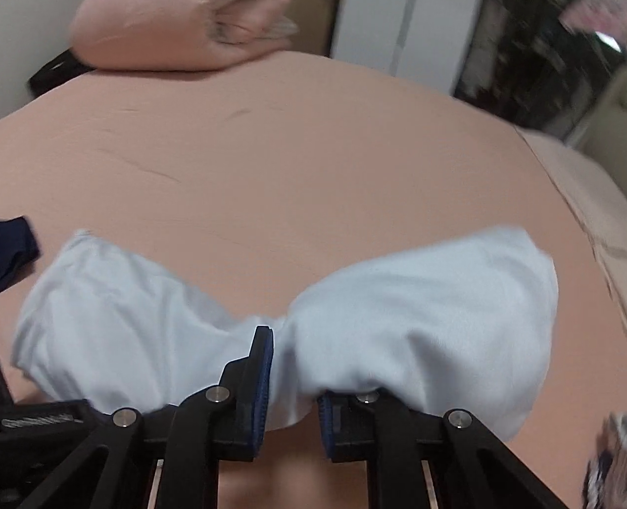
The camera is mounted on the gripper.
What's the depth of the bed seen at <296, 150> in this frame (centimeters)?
45.8 centimeters
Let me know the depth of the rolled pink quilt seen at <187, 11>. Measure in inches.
20.2 inches
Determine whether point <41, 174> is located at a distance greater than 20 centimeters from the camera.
yes
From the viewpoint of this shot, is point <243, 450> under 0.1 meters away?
yes
